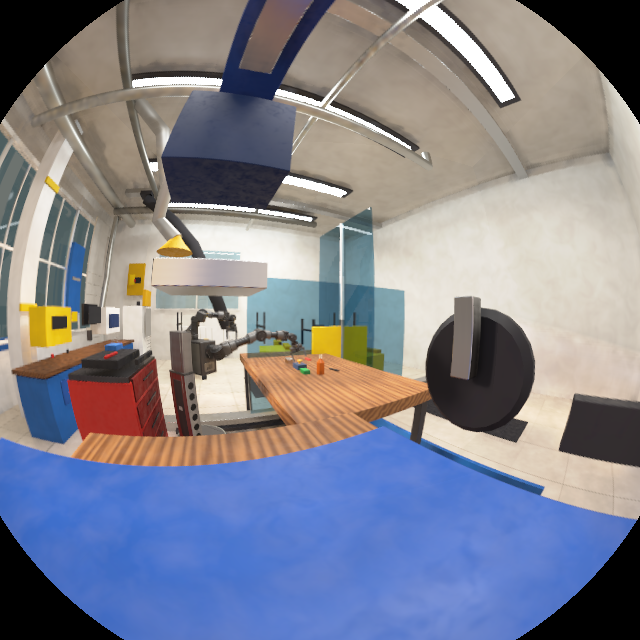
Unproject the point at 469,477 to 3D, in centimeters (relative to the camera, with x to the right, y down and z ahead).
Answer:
(15.5, 16.3, 15.7)

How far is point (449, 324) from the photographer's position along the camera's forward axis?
0.51 metres

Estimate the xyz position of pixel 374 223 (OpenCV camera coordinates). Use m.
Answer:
(1.662, -2.943, 6.338)

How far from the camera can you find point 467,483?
5.88 inches

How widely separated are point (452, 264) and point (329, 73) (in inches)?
174.40

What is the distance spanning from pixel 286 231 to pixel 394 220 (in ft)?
11.72

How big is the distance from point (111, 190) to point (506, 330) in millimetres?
6041

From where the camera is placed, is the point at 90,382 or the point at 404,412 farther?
the point at 404,412

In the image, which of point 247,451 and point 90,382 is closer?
point 247,451

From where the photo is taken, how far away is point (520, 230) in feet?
9.39

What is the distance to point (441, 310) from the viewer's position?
4.76m

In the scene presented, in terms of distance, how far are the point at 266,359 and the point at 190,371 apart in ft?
3.48

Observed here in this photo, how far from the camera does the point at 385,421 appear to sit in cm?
228.0

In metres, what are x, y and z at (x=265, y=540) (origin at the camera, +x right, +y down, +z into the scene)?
(-0.040, 0.162, 0.106)

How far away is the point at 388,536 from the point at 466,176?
5.46 m

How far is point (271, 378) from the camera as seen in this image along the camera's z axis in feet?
5.76

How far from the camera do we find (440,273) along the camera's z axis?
475.0 centimetres

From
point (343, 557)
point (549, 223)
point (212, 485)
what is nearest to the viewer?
point (343, 557)

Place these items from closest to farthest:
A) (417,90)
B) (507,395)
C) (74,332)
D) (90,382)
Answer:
(507,395), (90,382), (417,90), (74,332)

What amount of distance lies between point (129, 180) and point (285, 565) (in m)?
6.06

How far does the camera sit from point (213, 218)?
5.97 metres

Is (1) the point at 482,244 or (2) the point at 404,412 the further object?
(1) the point at 482,244

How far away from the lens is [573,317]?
2049 mm
